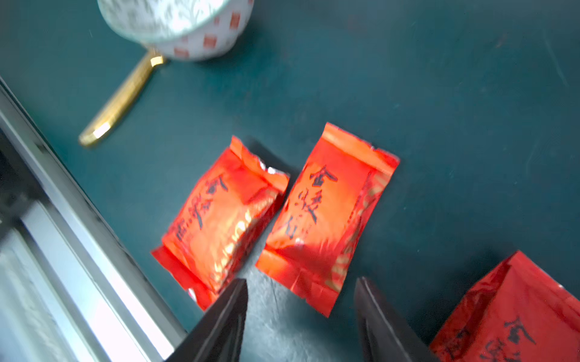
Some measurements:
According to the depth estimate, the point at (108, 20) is 14.0 centimeters from the camera.
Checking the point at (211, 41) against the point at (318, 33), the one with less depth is the point at (211, 41).
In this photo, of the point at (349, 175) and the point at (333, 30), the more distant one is the point at (333, 30).
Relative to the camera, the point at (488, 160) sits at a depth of 14.5 centimeters.
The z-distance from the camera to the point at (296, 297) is 14.4 centimeters.
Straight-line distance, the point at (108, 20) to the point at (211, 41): 7.0 centimeters.
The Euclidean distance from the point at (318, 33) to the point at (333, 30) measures 1.4 centimeters.
